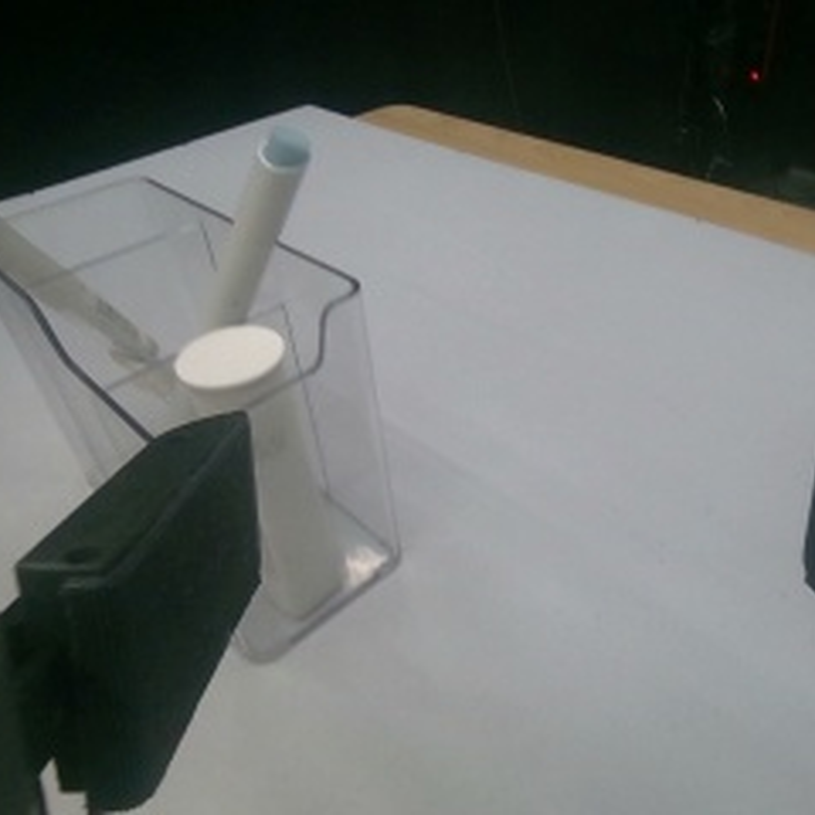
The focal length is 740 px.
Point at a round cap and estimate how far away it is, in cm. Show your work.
Position in the image: (229, 361)
Edge pixels: (175, 370), (285, 351)
Span in pixels = √((285 - 175)² + (370 - 351)²) = 112 px
Actual span ≈ 2.7 cm
Depth = focal length × actual span / span in pixels = 740 × 2.7 / 112 = 17.8 cm
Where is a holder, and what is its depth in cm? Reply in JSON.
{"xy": [351, 409], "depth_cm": 19.5}
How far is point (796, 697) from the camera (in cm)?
19.8
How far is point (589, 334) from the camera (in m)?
0.35
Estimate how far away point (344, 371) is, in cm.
18.8
